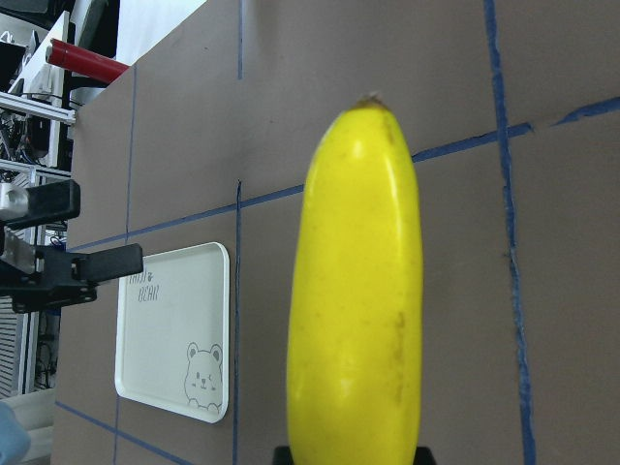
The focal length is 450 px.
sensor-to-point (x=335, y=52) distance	572 millimeters
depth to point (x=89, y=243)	1119 millimeters
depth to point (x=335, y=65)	570 millimeters
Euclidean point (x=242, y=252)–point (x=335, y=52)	306 millimeters
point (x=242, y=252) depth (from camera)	666 millimeters
